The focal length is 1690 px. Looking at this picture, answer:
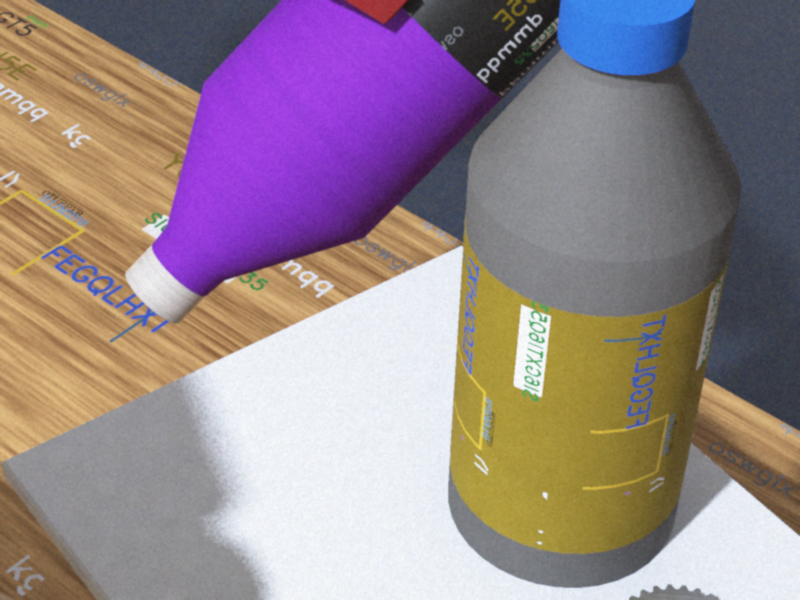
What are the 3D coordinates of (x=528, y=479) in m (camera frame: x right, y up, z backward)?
(0.034, -0.047, -0.445)

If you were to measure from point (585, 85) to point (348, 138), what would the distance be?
0.247m

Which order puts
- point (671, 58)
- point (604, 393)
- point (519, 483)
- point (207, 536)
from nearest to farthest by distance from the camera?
point (671, 58), point (604, 393), point (519, 483), point (207, 536)

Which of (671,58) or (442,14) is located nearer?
(671,58)

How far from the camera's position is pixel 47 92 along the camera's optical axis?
3.662ft

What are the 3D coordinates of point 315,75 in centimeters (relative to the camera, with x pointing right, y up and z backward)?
(-3.1, 8.3, -62.1)

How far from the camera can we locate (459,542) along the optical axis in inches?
18.96

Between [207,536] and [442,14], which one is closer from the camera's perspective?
[207,536]

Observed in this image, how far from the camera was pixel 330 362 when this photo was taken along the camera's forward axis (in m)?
0.535

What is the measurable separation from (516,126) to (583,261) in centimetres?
3.7

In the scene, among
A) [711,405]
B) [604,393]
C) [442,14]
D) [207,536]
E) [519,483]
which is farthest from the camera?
[711,405]

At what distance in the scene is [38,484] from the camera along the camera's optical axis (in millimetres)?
494

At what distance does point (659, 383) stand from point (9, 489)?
1.692ft

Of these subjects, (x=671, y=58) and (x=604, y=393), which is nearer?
(x=671, y=58)

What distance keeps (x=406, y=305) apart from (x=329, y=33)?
0.122m

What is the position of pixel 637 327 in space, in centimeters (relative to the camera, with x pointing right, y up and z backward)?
(5.7, -0.7, -40.5)

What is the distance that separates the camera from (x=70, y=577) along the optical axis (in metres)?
0.818

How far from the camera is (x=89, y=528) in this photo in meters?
0.482

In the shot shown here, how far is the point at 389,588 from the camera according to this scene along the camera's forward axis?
0.469m

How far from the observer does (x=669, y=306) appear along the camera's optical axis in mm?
404

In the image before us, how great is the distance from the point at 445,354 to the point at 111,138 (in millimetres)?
590

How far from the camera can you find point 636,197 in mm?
388

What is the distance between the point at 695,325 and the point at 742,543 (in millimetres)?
96
